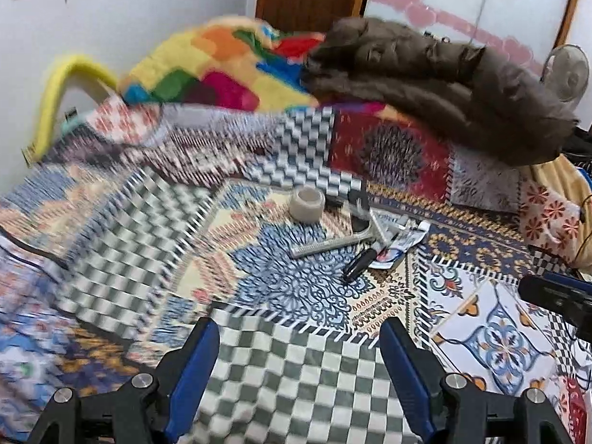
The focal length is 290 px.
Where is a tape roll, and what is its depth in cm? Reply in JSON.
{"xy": [305, 205], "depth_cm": 30.5}
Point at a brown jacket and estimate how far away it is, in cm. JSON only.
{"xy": [476, 97], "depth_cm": 36.7}
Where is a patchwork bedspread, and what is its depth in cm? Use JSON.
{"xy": [151, 221], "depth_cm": 30.0}
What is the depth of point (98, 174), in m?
0.33
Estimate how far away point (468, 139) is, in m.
0.41
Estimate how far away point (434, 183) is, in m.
0.45
